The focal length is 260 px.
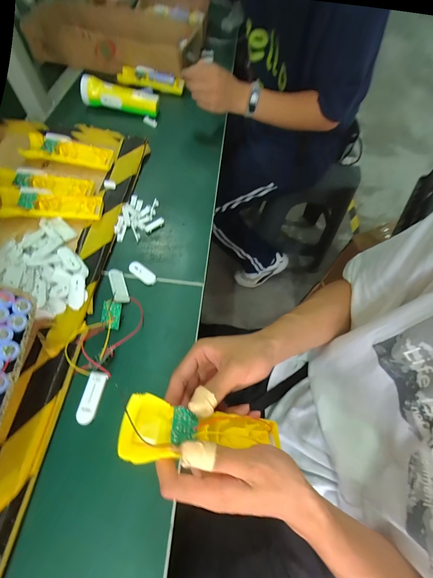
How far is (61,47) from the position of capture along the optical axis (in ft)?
2.106

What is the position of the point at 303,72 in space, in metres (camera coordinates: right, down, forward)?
(0.168, -0.414, 0.502)

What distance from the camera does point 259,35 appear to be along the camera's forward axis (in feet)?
2.074

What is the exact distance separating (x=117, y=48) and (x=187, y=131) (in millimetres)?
298

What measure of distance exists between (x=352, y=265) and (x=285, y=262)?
0.769m

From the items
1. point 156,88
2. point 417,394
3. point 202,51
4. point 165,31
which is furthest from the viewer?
point 202,51

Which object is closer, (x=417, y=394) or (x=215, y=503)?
(x=215, y=503)

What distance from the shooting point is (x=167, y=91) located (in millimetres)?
651

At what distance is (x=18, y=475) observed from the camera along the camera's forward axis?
0.889 ft

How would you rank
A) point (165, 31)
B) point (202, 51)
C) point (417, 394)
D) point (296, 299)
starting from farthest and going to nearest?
point (296, 299)
point (202, 51)
point (165, 31)
point (417, 394)

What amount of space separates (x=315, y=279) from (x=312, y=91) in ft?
2.882

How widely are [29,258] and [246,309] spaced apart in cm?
90.1

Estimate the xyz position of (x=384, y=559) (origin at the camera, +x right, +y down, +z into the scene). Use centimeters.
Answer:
(16.2, 26.1, 25.2)

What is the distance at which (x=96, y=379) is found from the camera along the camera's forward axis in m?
0.329

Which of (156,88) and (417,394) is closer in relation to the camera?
(417,394)

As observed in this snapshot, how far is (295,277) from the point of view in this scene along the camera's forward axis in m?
1.295

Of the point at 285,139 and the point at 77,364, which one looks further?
the point at 285,139

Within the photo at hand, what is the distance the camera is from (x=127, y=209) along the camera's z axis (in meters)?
0.455

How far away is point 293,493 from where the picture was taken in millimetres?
225

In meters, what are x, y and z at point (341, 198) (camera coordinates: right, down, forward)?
(0.524, -0.379, 1.095)

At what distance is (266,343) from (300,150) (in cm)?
67.1

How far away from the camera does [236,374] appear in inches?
10.35

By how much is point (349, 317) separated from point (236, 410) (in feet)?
0.794
